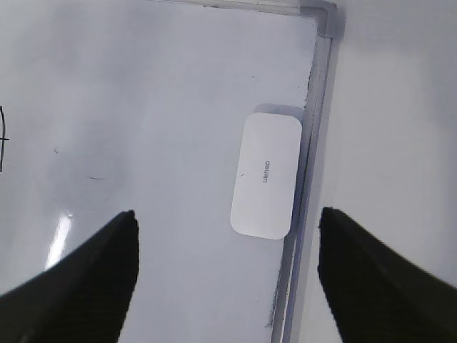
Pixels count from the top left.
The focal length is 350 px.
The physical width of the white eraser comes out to 6 cm.
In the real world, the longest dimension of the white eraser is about 13 cm.
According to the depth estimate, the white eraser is 37 cm from the camera.
